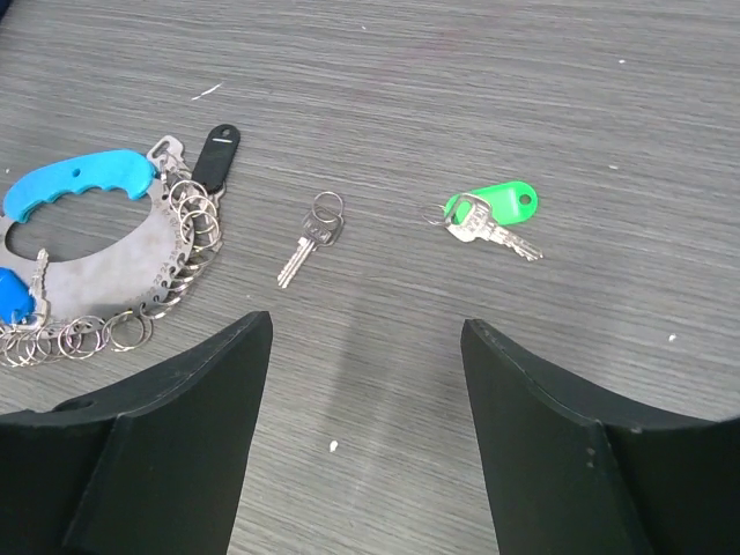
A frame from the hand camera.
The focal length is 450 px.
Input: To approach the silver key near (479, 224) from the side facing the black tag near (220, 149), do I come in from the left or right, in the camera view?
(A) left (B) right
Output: A
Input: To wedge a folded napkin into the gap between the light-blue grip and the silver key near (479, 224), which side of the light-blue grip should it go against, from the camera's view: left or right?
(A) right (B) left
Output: A
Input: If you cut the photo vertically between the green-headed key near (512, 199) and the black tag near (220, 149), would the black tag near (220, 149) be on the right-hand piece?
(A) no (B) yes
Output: A
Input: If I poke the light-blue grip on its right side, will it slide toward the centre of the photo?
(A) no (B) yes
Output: A
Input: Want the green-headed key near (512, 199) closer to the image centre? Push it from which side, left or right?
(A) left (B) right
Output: B
